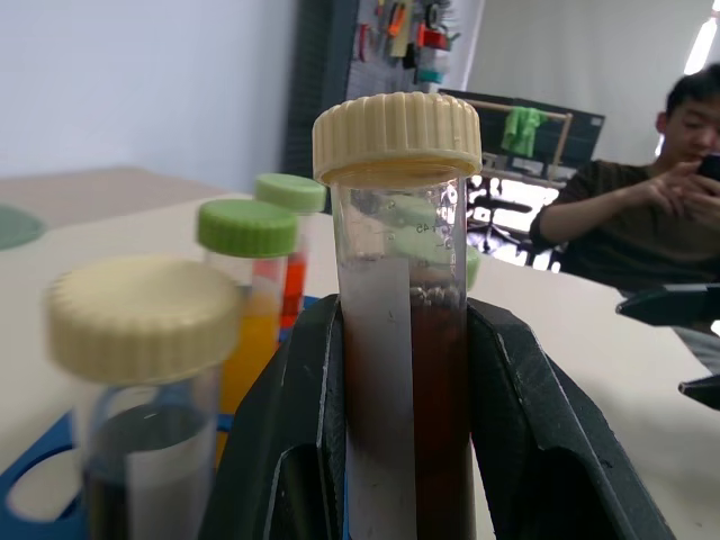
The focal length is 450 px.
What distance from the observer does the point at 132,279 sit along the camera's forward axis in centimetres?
10.3

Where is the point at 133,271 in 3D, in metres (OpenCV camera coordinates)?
(-0.055, 0.000, 0.107)

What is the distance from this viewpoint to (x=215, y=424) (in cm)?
11.3

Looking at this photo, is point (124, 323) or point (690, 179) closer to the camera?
point (124, 323)

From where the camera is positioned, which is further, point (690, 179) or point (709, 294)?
point (690, 179)

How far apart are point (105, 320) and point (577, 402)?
0.084 metres

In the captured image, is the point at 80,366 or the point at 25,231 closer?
the point at 80,366

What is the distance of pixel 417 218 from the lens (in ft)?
0.262

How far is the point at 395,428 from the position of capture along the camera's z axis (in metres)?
0.080

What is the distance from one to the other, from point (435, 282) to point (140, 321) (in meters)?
0.059

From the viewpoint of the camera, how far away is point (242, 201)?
16.8 cm

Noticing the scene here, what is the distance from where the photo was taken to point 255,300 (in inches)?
6.23

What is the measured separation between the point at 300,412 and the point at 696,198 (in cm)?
100.5

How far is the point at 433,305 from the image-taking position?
8.0cm

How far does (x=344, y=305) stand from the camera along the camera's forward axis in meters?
0.086

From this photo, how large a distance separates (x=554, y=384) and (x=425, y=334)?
0.023 meters

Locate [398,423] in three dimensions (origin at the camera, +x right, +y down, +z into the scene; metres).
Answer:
(0.007, 0.027, 0.080)
